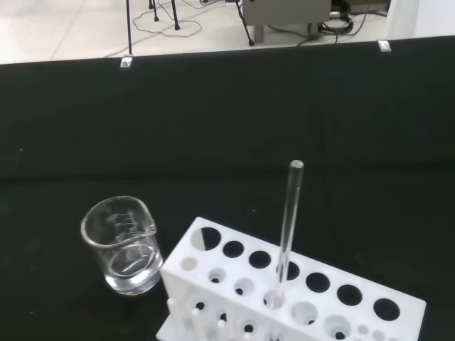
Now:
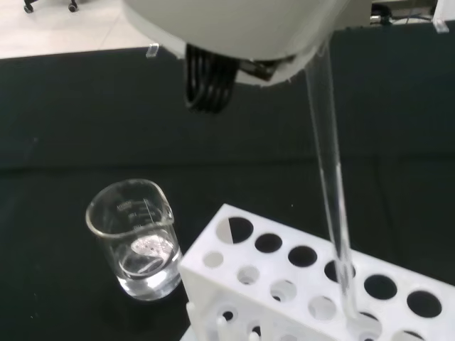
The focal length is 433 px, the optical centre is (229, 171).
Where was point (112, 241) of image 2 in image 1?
[102, 249]
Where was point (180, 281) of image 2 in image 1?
[160, 279]
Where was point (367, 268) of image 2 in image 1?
[309, 268]
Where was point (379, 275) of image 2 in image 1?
[317, 273]
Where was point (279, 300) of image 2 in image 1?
[242, 293]
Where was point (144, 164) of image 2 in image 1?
[123, 173]
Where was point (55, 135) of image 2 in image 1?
[38, 144]
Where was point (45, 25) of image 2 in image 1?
[6, 12]
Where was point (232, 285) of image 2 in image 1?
[204, 284]
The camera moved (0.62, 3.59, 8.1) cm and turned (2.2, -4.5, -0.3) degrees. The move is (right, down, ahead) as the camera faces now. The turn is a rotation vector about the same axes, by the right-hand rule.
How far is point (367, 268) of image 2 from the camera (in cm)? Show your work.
In image 1: (309, 268)
Lens distortion: small
Corrected for the turn = (309, 268) rotated by (-2.2, 4.5, 0.3) degrees = (345, 288)
Parallax in x = 345 - 367 = -22 px
Pixels from centre = 345 - 229 = 116 px
Depth = (focal length · move right - pixels from centre · move ahead) / parallax = (433 · 0.62 - 116 · 8.1) / (-22) = (268.46 - 939.6) / (-22) = -671.14 / (-22) = 30.5 cm
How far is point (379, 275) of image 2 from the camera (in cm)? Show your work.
In image 1: (317, 273)
Lens distortion: small
Corrected for the turn = (317, 273) rotated by (-2.2, 4.5, 0.3) degrees = (354, 293)
Parallax in x = 354 - 379 = -25 px
Pixels from centre = 354 - 229 = 125 px
Depth = (focal length · move right - pixels from centre · move ahead) / parallax = (433 · 0.62 - 125 · 8.1) / (-25) = (268.46 - 1012.5) / (-25) = -744.04 / (-25) = 29.8 cm
